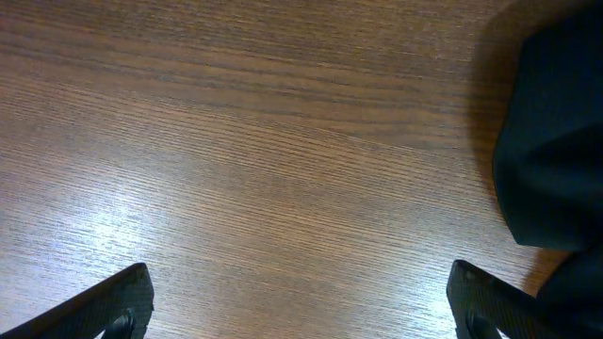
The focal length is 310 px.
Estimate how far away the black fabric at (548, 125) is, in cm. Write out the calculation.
Actual size ≈ 11.5 cm
Edges: (548, 29), (548, 247)
Apparent size = 247 - 29 = 218 px
Distance = focal length · actual size / apparent size = 310 · 11.5 / 218 = 16.4 cm
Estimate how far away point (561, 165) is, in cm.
15.6
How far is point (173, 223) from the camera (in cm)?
20.0
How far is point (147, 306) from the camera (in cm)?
9.3
